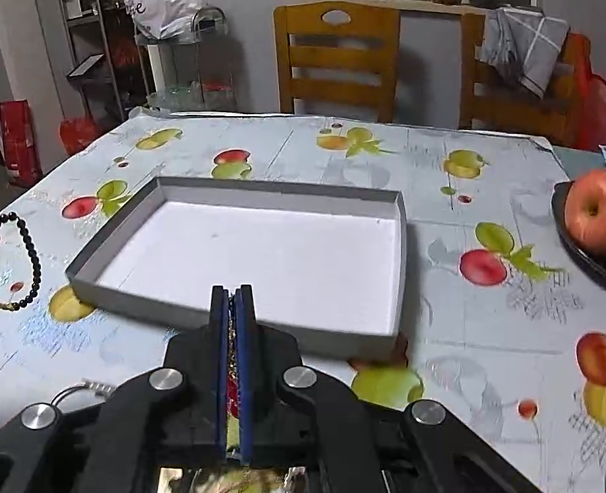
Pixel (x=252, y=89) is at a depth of 146.7 cm.
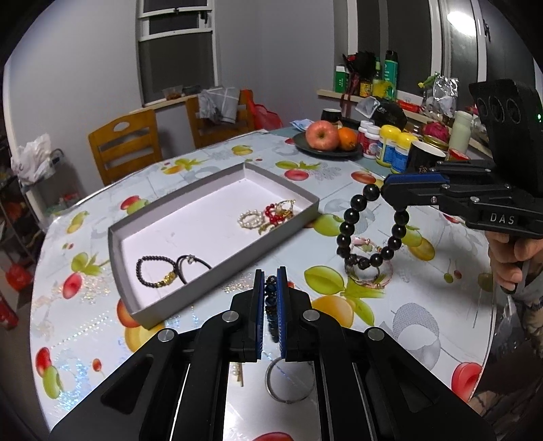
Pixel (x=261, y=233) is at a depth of 30.3 cm.
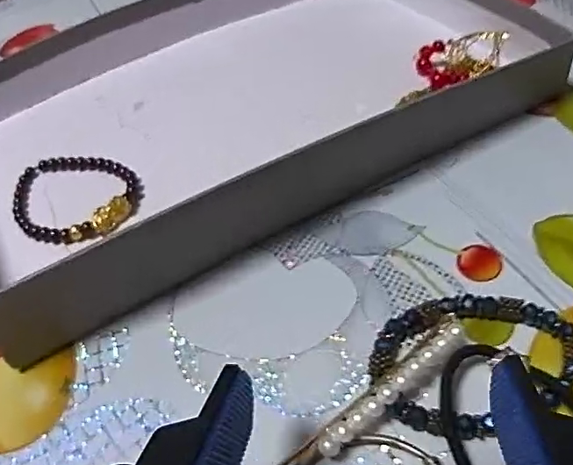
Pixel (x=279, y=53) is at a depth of 30.6 cm.
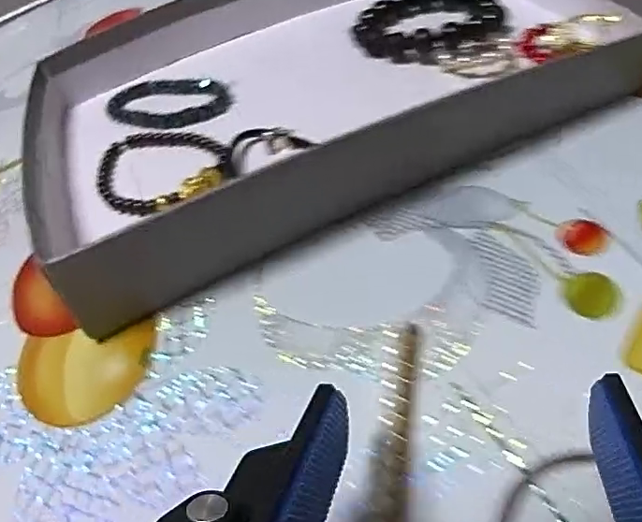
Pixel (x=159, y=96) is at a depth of 29.5 cm.
